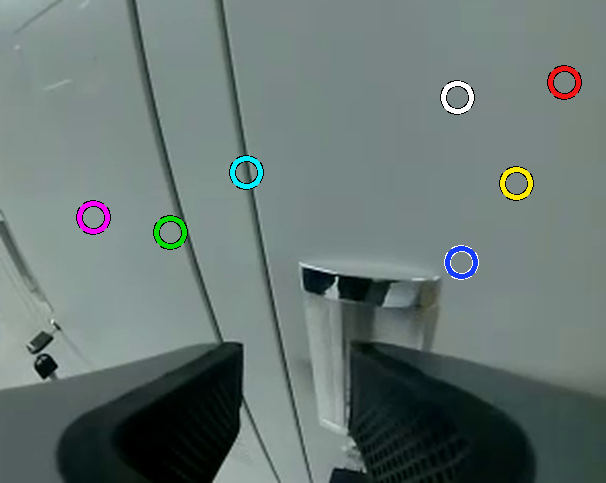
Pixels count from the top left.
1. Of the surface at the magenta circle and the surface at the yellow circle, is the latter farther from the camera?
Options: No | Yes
No
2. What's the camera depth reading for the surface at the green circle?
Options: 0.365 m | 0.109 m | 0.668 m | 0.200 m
0.109 m
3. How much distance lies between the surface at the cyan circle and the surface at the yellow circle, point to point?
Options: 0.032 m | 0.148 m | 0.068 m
0.068 m
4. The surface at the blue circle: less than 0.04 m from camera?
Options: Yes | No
No
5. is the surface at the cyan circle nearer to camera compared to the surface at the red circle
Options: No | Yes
No
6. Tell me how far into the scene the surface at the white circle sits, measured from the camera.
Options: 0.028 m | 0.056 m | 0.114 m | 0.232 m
0.056 m
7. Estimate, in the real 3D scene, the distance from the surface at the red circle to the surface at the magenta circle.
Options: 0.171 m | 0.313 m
0.171 m
